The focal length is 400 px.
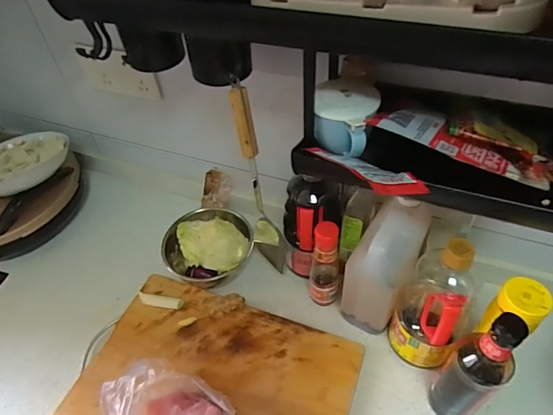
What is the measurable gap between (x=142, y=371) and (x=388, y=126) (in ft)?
1.560

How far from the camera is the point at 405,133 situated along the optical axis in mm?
425

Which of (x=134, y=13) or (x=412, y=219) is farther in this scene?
(x=412, y=219)

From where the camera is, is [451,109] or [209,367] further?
[209,367]

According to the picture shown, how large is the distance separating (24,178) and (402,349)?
71.3 centimetres

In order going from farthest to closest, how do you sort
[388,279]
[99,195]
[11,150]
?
[99,195], [11,150], [388,279]

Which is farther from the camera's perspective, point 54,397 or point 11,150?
point 11,150

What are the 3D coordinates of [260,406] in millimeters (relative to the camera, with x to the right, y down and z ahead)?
(-23, 289, 581)

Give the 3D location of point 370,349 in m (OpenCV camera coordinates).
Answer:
(0.155, 0.232, 0.655)

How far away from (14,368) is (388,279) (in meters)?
0.600

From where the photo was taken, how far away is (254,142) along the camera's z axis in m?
0.518

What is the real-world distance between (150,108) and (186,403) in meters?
0.533

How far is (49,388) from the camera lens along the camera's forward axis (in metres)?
0.613

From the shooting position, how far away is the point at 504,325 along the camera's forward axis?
41.5 centimetres

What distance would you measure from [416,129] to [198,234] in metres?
0.418

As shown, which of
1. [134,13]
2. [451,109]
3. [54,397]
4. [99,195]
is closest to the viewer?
[134,13]

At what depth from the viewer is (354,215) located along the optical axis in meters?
0.629

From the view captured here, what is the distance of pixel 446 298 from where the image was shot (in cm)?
49.8

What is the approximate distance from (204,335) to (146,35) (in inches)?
18.18

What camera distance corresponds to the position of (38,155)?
78.1 centimetres

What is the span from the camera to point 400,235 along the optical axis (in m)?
0.553

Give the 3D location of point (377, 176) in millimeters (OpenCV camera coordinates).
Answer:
(103, -31, 406)

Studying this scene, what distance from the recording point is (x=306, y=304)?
0.720 metres
